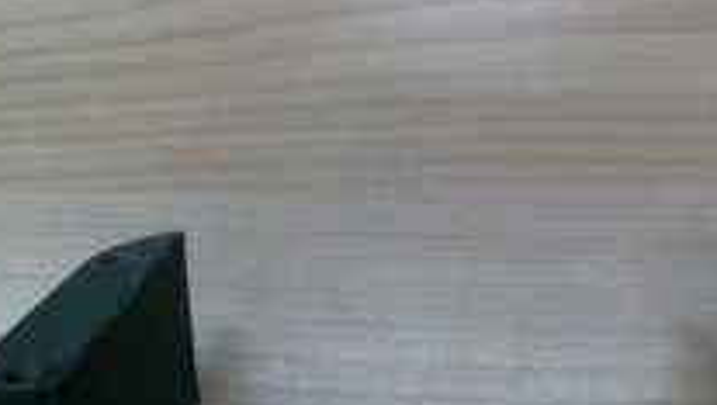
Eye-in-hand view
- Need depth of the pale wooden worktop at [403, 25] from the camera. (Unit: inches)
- The z-distance from the camera to the pale wooden worktop at [403, 25] is 5.4 in.
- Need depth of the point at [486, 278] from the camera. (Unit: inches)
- The z-distance from the camera to the point at [486, 278] is 4.4 in.
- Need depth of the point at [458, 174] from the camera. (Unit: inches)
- The z-distance from the camera to the point at [458, 174] is 4.8 in.
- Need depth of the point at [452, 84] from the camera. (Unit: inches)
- The z-distance from the camera to the point at [452, 84] is 5.1 in.
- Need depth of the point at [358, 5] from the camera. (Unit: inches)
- The z-distance from the camera to the point at [358, 5] is 5.6 in.
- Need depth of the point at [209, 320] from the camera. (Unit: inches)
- The z-distance from the camera to the point at [209, 320] is 4.4 in.
